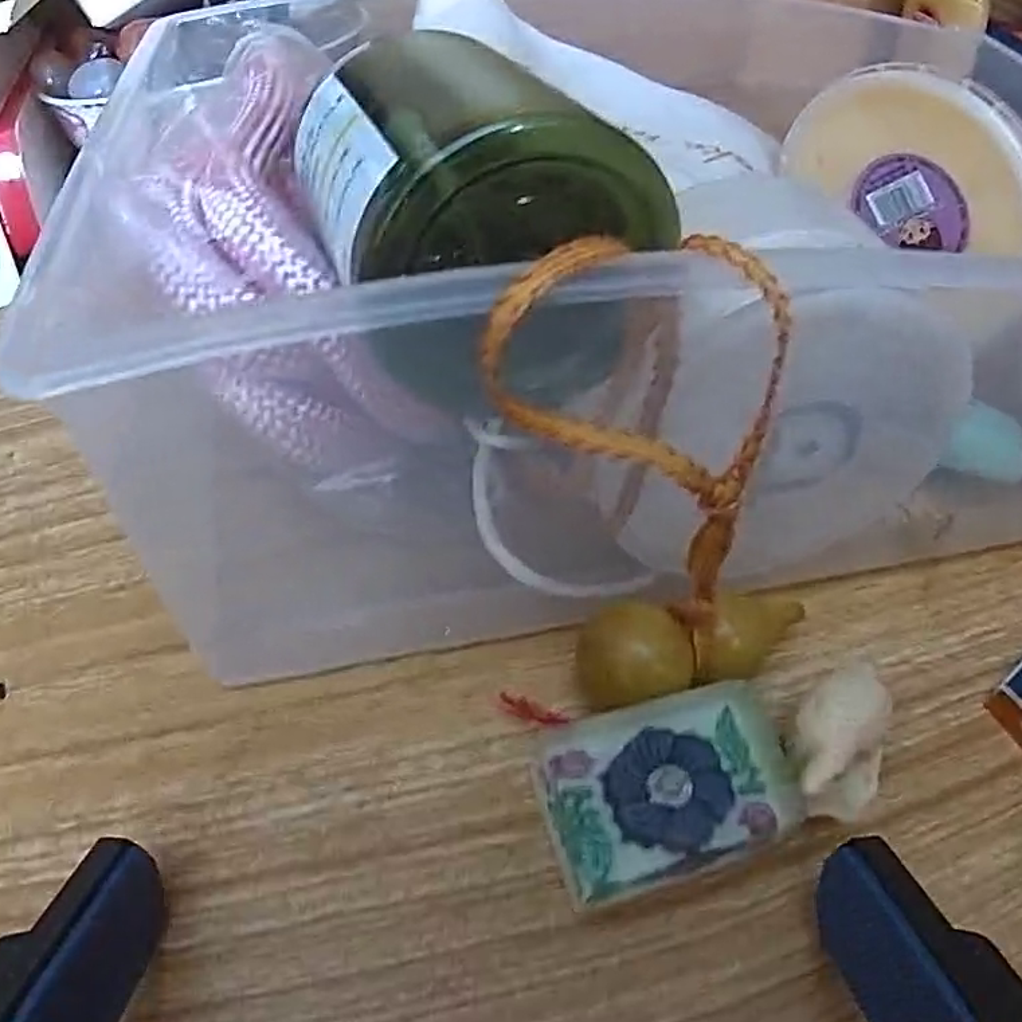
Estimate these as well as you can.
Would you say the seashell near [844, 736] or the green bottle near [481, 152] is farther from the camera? the seashell
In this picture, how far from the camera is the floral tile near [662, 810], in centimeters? around 11.2 centimeters
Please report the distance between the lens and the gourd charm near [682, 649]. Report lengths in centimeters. around 12.4 centimeters
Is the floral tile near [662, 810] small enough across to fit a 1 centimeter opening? no
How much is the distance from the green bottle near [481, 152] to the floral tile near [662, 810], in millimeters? around 87 millimeters
